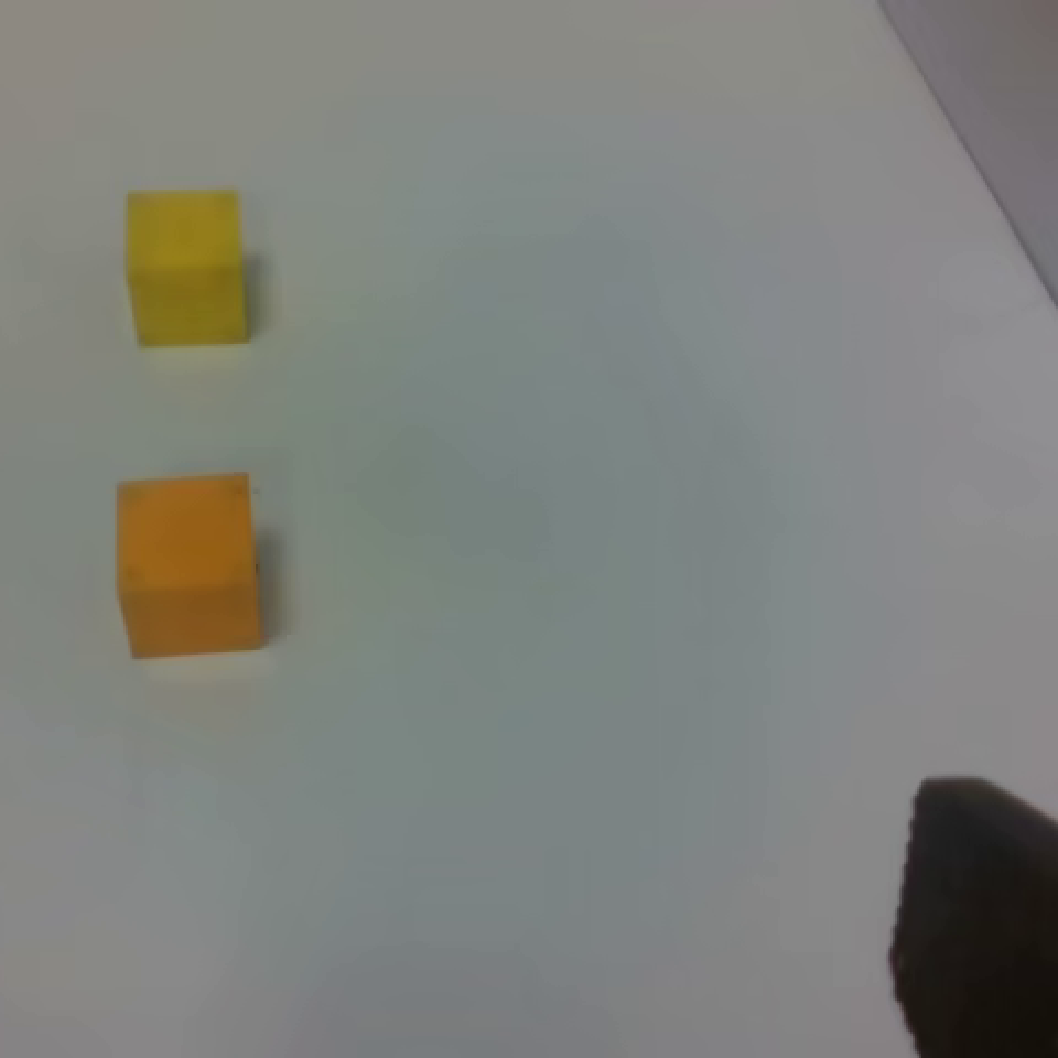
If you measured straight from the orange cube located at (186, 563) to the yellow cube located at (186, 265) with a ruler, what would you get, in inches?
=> 5.0
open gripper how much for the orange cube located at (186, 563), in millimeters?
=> 39
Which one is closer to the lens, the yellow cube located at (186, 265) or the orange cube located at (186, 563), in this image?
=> orange cube
